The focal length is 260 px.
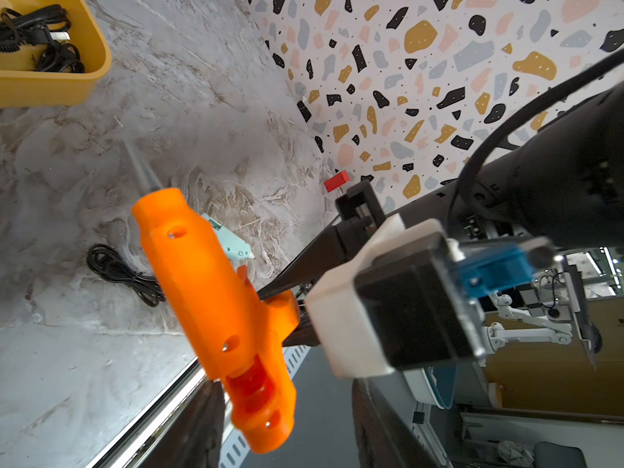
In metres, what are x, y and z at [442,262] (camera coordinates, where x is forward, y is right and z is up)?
(0.072, 0.034, -0.007)

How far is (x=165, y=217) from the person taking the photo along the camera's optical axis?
3.57 inches

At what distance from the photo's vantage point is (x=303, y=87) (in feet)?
2.556

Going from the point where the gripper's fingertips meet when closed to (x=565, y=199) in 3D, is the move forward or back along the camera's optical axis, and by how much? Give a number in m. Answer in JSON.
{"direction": "forward", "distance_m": 0.019}

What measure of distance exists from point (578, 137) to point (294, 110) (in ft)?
2.226

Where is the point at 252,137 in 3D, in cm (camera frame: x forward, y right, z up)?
(54.5, -12.8, 18.6)

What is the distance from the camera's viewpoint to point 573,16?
556 mm

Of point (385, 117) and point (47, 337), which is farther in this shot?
point (385, 117)

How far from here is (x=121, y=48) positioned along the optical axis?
1.241 feet

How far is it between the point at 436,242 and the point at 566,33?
0.757 meters

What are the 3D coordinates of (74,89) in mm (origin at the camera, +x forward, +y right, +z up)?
(272, -263, 150)

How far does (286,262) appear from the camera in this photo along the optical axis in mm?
509

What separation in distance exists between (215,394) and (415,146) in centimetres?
76.2

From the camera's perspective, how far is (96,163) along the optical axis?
0.997ft

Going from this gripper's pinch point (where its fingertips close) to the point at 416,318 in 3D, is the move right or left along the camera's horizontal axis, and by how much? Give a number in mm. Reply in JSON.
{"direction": "right", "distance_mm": 37}

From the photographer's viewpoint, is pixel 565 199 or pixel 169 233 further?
pixel 565 199

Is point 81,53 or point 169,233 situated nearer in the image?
point 169,233

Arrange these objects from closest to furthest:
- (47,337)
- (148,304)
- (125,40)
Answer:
1. (47,337)
2. (148,304)
3. (125,40)

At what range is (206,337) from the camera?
0.088 metres

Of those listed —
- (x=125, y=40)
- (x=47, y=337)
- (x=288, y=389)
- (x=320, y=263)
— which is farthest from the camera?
(x=125, y=40)

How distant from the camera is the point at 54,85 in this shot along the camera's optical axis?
0.252 metres

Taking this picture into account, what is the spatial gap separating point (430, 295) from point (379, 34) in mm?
765

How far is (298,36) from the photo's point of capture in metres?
0.733

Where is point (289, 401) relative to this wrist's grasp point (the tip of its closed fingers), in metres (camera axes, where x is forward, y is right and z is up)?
(0.014, -0.001, -0.012)

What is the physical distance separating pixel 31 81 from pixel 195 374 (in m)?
0.340

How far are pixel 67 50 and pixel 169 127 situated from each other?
0.133 metres

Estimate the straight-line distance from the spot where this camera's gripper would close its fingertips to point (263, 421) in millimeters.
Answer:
15
